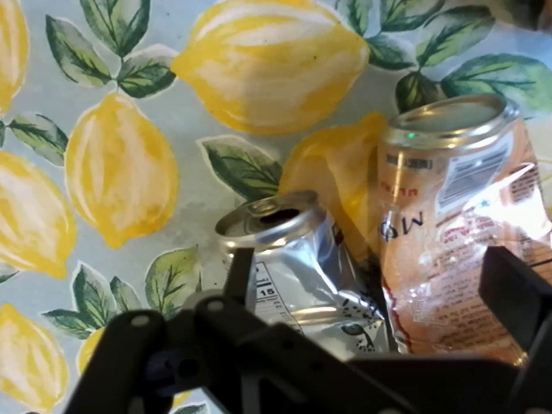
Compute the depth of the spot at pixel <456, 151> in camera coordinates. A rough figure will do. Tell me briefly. It's roughly 16 centimetres from the lens.
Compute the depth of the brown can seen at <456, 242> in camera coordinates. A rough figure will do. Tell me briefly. It's roughly 20 centimetres from the lens.
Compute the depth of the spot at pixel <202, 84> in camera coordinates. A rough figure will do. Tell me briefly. It's roughly 22 centimetres from the lens.
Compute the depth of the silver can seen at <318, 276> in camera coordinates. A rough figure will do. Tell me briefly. It's roughly 20 centimetres from the lens.
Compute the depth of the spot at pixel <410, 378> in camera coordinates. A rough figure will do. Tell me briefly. It's roughly 9 centimetres from the lens.
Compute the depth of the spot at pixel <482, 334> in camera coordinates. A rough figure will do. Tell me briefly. It's roughly 20 centimetres from the lens.
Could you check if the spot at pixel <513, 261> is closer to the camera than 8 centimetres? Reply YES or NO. NO
